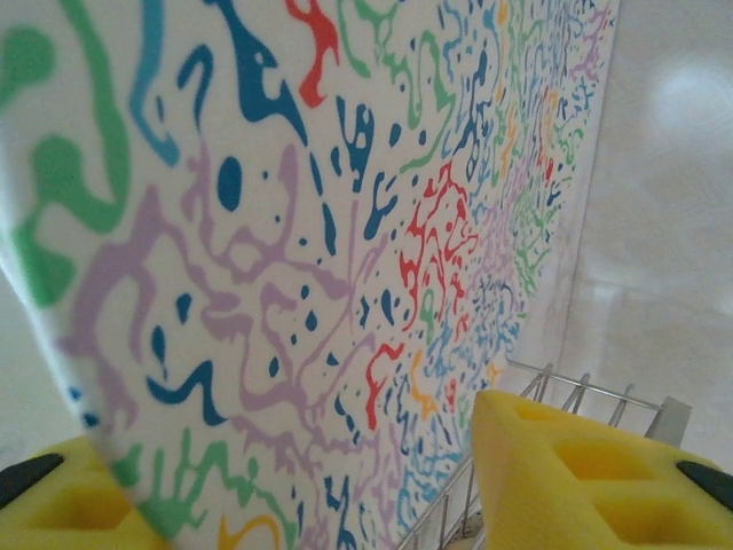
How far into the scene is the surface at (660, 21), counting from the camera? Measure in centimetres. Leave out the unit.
25
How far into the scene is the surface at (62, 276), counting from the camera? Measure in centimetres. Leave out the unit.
4
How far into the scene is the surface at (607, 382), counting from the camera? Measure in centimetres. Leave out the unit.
50
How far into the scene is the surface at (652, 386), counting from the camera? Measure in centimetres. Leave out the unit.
45
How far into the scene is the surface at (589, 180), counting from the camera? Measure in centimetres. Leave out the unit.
34
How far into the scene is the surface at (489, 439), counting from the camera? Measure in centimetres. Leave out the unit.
8
